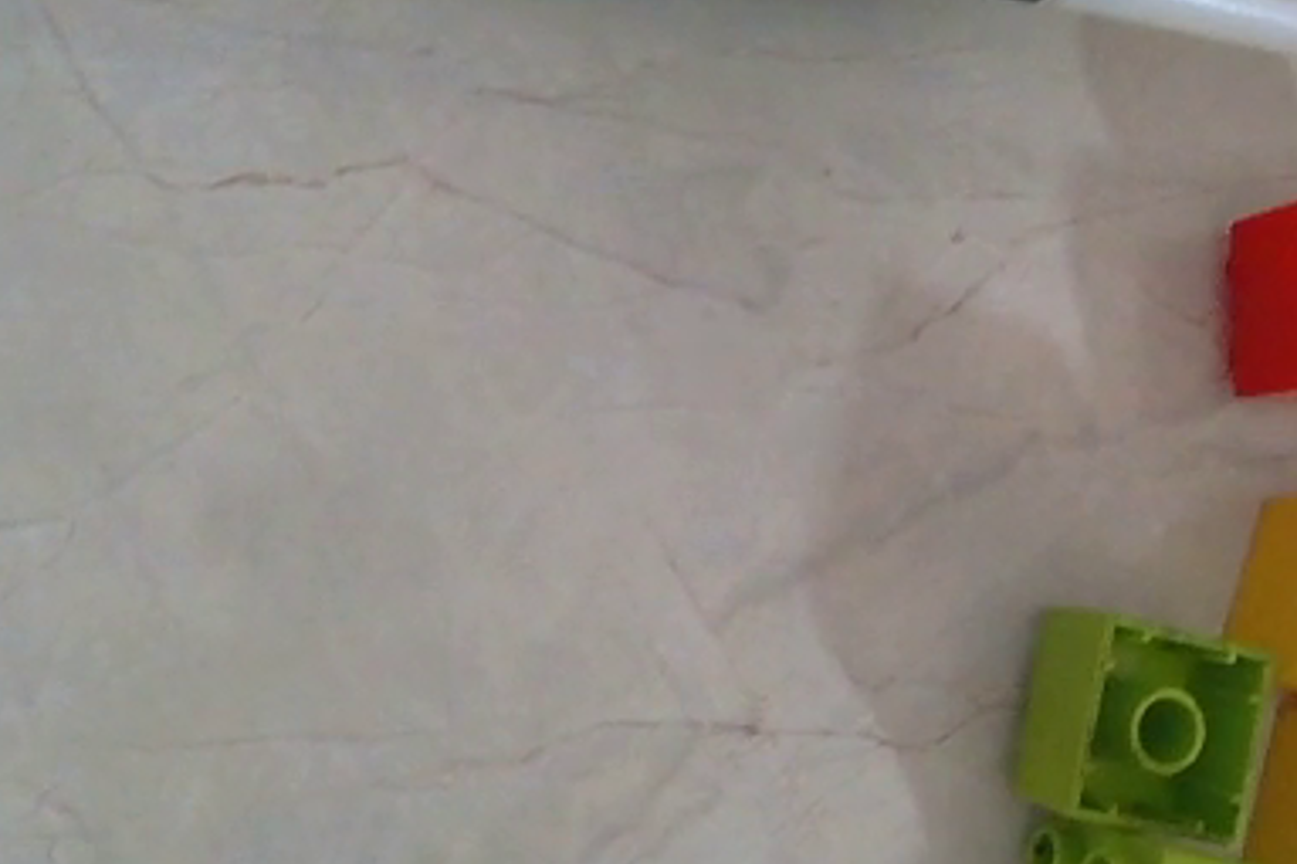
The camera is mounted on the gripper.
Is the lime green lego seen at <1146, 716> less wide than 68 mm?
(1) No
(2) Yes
2
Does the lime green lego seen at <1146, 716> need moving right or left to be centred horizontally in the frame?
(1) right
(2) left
2
